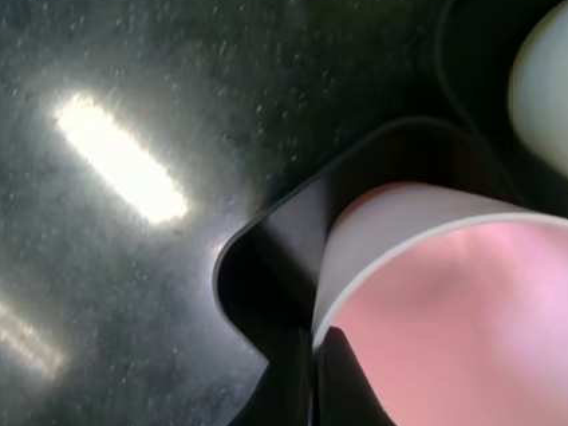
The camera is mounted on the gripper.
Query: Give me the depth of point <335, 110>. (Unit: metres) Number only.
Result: 0.153
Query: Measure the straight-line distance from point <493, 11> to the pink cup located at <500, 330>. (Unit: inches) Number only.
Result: 4.2
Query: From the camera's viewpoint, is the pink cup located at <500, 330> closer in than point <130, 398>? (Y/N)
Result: Y
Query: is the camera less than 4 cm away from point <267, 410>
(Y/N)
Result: N
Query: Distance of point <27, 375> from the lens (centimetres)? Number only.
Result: 18.1
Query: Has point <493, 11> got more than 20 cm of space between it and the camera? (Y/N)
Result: N
